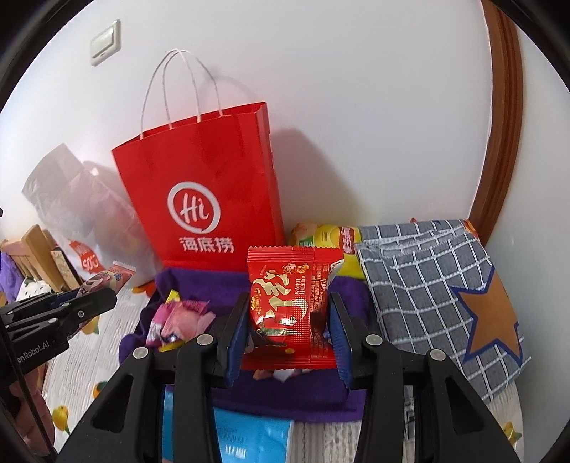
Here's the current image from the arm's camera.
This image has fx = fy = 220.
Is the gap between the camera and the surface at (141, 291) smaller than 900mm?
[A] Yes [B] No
[A] Yes
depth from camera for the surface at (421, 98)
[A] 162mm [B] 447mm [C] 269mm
[C] 269mm
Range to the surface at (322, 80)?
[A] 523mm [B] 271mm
[B] 271mm
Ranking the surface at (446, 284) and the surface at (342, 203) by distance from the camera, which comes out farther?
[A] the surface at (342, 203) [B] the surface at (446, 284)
[A] the surface at (342, 203)
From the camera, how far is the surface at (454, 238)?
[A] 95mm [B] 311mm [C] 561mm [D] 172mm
[B] 311mm
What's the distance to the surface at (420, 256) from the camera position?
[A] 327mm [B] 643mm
[A] 327mm
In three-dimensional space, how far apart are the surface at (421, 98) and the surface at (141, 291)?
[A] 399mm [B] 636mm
[B] 636mm
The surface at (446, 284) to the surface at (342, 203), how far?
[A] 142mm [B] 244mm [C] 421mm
[B] 244mm
